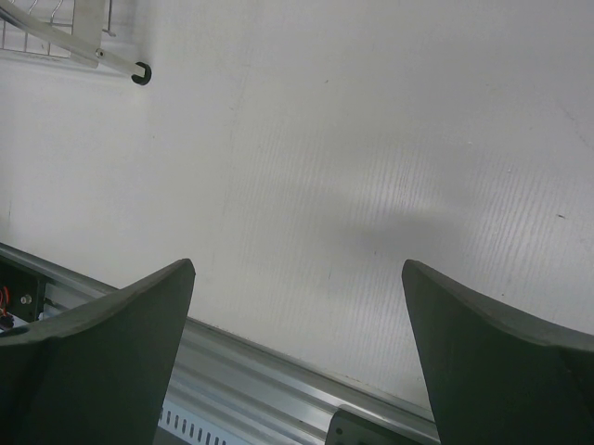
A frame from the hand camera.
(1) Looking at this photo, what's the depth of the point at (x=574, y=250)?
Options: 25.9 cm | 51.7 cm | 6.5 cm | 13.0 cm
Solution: 25.9 cm
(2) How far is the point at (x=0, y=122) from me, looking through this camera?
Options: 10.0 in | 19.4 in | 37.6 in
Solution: 19.4 in
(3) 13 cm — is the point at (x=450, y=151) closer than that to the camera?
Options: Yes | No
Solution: No
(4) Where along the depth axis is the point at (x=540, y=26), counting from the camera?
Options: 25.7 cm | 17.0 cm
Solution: 25.7 cm
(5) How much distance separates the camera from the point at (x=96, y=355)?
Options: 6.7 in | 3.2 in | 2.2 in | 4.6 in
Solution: 3.2 in
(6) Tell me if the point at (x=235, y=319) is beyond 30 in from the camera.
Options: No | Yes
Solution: No
